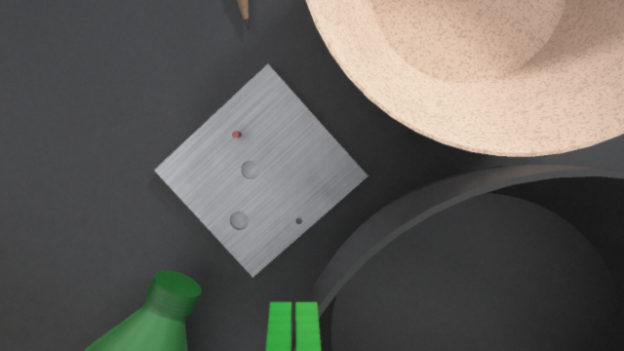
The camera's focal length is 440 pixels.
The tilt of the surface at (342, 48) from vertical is 23°.
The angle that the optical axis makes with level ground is 84°.
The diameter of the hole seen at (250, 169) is 0.5 inches.
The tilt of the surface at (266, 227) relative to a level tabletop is 0°.
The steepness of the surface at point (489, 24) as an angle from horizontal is 0°.
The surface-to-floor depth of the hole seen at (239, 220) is 0.2 inches.
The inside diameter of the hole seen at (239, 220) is 0.5 inches.
